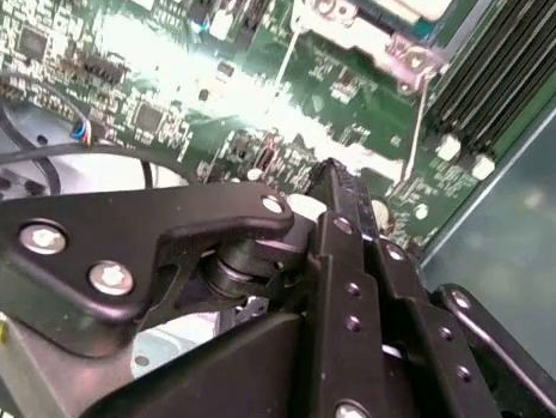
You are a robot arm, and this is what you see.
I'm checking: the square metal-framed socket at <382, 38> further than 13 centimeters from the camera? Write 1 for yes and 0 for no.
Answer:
1
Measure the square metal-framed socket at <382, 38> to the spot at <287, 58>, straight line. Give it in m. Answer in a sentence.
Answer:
The spot at <287, 58> lies at a distance from the square metal-framed socket at <382, 38> of about 0.043 meters.
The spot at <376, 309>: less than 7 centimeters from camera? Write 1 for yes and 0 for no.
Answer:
0
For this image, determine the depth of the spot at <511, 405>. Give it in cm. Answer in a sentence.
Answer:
From where the picture was taken, the spot at <511, 405> is about 10.1 centimeters away.
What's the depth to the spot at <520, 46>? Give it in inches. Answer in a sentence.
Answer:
From the viewpoint of this photo, the spot at <520, 46> is 8.2 inches away.
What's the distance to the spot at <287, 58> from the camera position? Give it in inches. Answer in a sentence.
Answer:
The range from the camera to the spot at <287, 58> is 8.7 inches.
